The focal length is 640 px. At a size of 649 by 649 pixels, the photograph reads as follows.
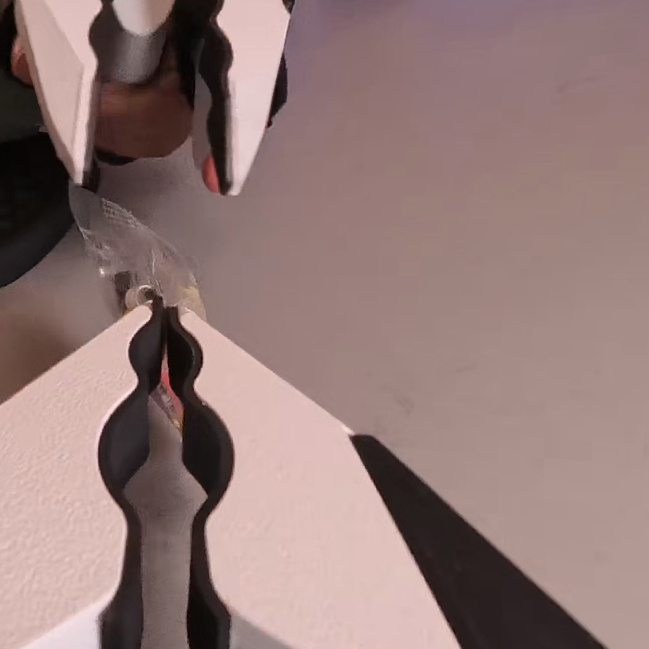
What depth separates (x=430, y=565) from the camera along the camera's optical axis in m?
0.078

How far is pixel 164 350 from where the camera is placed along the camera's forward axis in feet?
0.420

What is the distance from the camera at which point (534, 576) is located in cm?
18.6

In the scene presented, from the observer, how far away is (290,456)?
91mm

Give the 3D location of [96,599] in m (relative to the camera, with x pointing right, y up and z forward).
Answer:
(-0.025, -0.030, 0.064)

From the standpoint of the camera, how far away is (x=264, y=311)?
10.45 inches

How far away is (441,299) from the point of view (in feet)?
0.855

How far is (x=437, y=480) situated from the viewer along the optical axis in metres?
0.208

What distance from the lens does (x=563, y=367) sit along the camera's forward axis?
0.234 m

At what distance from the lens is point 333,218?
0.990 feet
